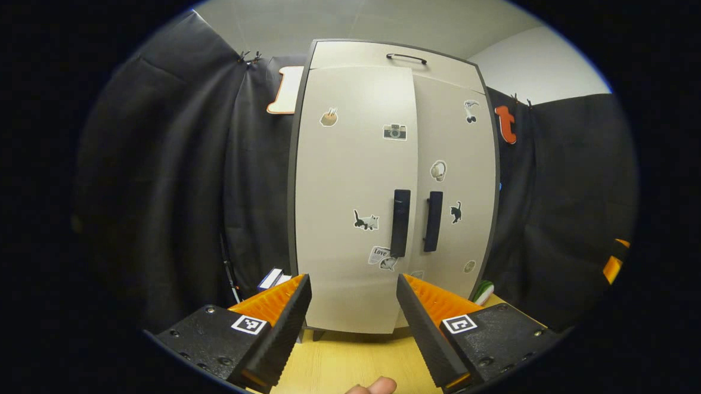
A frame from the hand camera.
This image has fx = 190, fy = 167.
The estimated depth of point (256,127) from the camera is 70.5 centimeters.
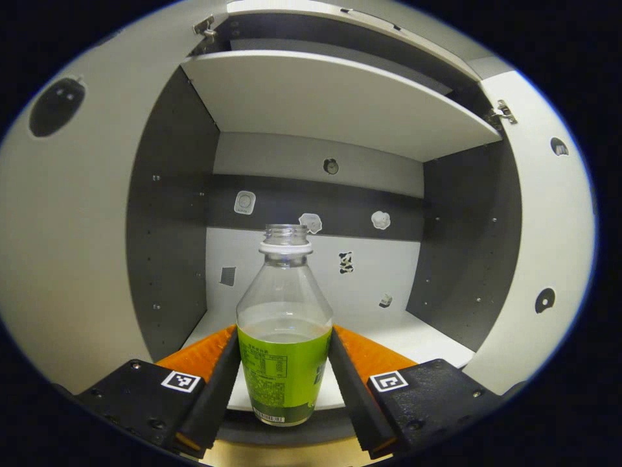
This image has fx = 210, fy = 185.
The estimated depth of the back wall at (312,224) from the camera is 38.9 centimeters.
